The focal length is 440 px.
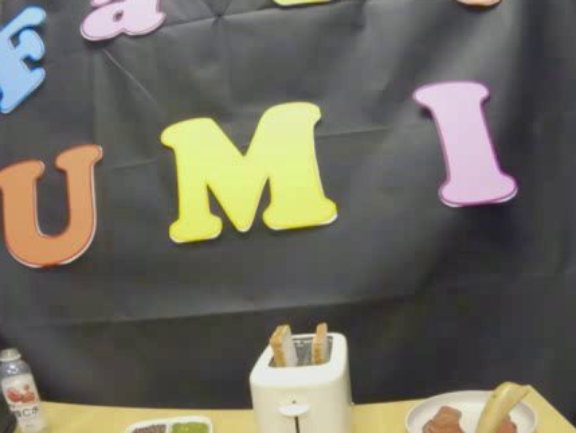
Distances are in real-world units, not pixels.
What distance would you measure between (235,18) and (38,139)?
0.587 meters

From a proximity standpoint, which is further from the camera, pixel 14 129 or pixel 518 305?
pixel 14 129

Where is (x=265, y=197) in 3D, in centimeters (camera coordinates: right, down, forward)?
(-4.6, -4.7, 90.0)

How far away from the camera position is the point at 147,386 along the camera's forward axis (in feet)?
2.821

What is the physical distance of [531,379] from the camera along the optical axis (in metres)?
0.763

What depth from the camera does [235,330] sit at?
33.87 inches

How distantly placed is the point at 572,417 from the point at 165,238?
1049 millimetres

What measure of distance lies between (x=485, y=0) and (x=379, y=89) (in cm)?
45.5

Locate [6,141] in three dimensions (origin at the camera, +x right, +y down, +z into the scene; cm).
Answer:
(-70.2, -25.2, 92.3)

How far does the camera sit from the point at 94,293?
89.2cm

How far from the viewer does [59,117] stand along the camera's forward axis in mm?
943

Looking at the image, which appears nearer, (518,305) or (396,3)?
(518,305)

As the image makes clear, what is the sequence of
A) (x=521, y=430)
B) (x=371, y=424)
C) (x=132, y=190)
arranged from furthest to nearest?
(x=132, y=190)
(x=371, y=424)
(x=521, y=430)

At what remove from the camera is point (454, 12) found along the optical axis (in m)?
0.905

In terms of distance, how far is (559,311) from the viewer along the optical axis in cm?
77.1

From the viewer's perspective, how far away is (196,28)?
0.969 metres

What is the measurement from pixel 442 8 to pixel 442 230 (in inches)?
24.95

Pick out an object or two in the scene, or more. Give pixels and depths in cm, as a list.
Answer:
- toaster [302, 412]: 48.3 cm
